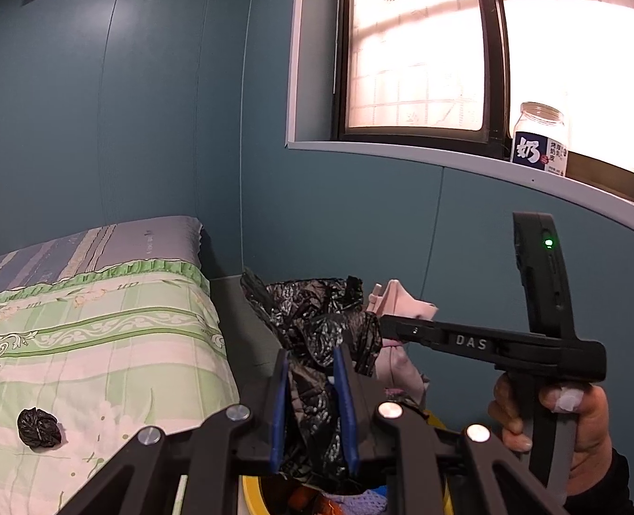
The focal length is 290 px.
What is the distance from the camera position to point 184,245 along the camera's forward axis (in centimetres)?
113.6

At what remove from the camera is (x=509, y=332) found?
0.136m

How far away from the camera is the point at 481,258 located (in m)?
0.351

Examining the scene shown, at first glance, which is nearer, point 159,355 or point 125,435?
point 125,435

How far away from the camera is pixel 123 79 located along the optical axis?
3.777ft

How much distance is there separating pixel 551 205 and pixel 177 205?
1747 mm

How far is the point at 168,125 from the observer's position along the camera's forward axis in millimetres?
1392

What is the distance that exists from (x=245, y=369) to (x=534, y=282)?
1164 millimetres

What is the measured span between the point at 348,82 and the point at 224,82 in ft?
3.155

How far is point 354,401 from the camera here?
8.3 centimetres

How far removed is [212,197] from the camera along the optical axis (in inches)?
65.38

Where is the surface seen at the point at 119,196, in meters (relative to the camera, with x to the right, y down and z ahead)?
(-1.154, -0.392, 1.399)

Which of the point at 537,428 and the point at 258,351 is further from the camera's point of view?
the point at 258,351

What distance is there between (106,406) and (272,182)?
0.986m

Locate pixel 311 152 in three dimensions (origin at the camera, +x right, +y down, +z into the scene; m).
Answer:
(-0.014, -0.299, 0.790)

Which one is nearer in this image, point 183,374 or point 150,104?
point 183,374

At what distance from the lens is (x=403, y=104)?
26.92 inches
